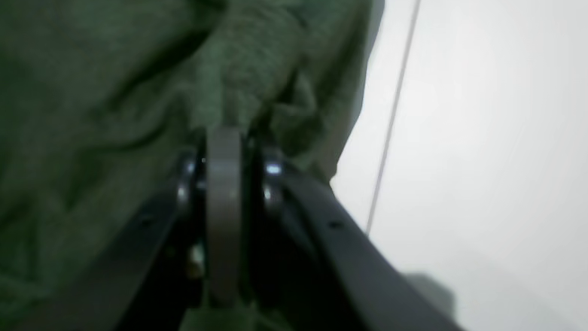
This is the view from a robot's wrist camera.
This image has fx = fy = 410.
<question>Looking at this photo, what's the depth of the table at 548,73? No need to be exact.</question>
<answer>Approximately 16 cm.</answer>
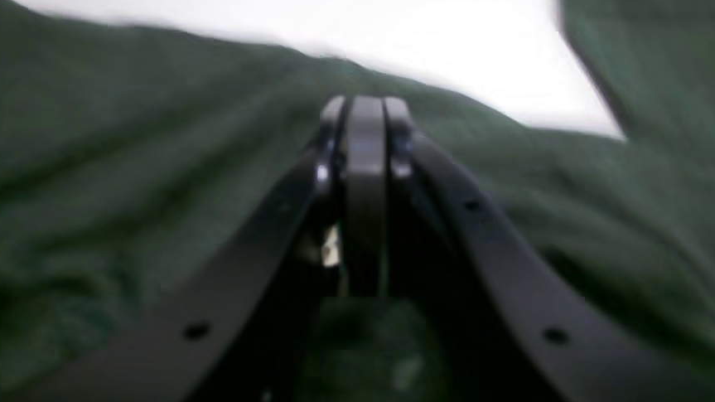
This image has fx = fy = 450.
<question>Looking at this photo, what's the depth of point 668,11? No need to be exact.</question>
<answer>Approximately 15 cm.</answer>
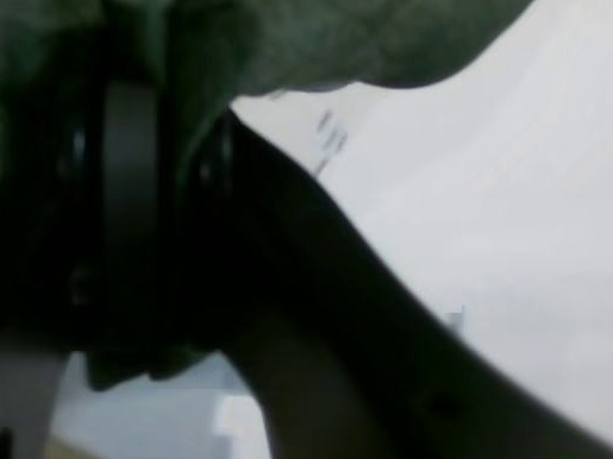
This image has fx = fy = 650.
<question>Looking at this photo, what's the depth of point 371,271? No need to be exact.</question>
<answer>Approximately 8 cm.</answer>
